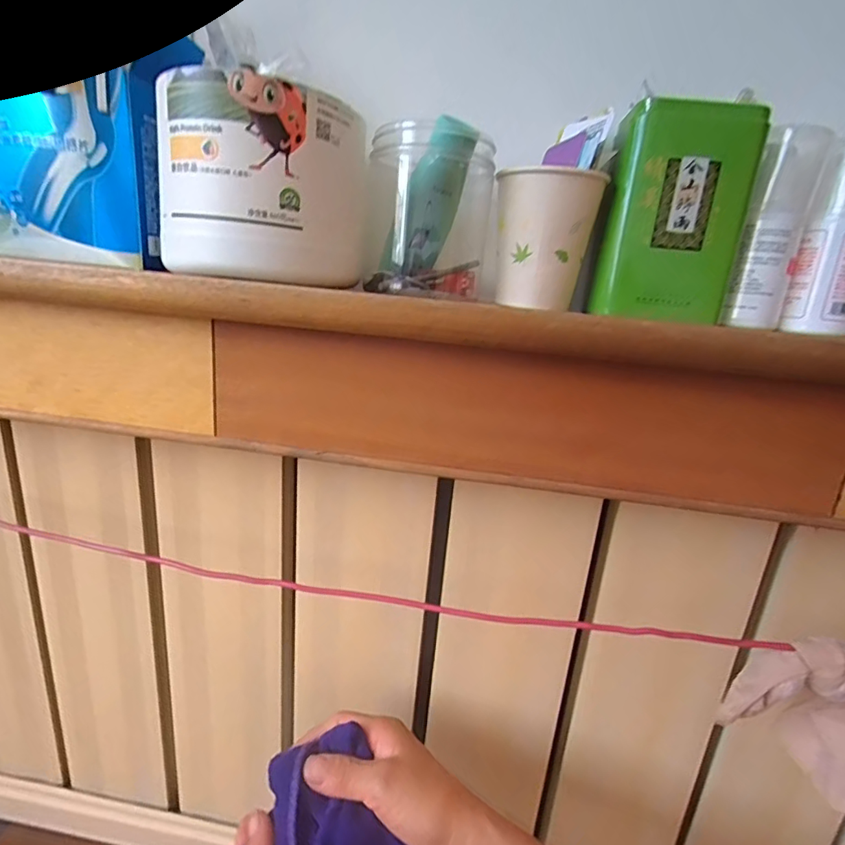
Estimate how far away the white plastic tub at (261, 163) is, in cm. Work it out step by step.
Edges: (252, 68), (252, 280)
Physical span ≈ 13.0 cm
Apparent span = 280 − 68 = 212 px
Focal length ≈ 480 px
Depth = focal length × physical span / apparent span = 480 × 13.0 / 212 = 29.4 cm
